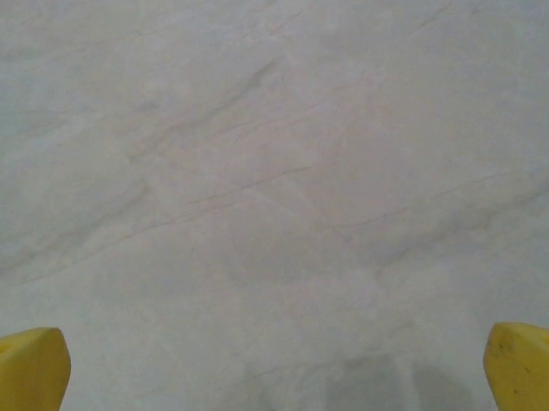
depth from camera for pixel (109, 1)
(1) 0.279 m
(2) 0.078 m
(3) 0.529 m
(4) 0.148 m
(1) 0.279 m
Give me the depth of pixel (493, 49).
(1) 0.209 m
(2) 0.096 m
(1) 0.209 m
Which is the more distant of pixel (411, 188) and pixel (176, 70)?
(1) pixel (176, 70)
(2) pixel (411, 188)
(1) pixel (176, 70)
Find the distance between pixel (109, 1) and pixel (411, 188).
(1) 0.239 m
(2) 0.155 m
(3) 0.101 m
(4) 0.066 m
(1) 0.239 m
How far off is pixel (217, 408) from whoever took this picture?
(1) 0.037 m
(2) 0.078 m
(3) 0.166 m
(3) 0.166 m
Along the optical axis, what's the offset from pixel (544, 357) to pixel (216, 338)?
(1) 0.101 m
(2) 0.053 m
(1) 0.101 m
